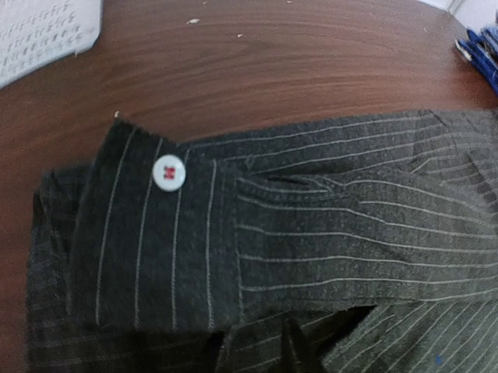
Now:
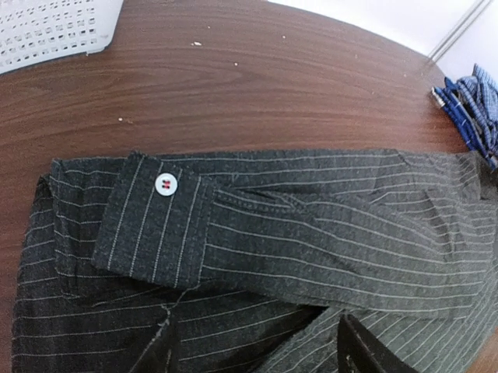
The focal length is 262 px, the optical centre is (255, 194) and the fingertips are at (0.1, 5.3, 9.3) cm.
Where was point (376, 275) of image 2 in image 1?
[427, 260]
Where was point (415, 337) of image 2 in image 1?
[468, 324]
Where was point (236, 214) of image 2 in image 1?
[263, 209]
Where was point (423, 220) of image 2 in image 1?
[470, 188]
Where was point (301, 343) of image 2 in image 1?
[345, 348]
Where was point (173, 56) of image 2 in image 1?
[169, 37]
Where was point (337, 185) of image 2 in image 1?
[371, 156]
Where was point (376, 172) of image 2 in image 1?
[412, 136]
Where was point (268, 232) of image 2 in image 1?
[306, 228]
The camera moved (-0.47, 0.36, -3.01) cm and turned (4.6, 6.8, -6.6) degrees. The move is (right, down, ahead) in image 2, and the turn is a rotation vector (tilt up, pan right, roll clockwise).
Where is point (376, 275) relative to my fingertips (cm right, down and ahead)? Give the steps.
In image 1: (427, 260)
Lens distortion: too large to triangulate
Depth by eye ≈ 18.4 cm
Right of the camera ≈ 9.5 cm
Down from the camera ≈ 6.4 cm
From the fingertips = (right, down, depth) - fingertips = (9.5, 6.4, 18.4) - (0.1, 5.3, 9.3) = (9.4, 1.1, 9.1) cm
Is that point where the fingertips would close? no
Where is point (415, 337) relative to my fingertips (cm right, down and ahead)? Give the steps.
In image 1: (468, 324)
Lens distortion: too large to triangulate
Depth by eye ≈ 17.9 cm
Right of the camera ≈ 14.2 cm
Down from the camera ≈ 12.7 cm
From the fingertips = (right, down, depth) - fingertips = (14.2, 12.7, 17.9) - (0.1, 5.3, 9.3) = (14.1, 7.4, 8.6) cm
Is that point where the fingertips would close? no
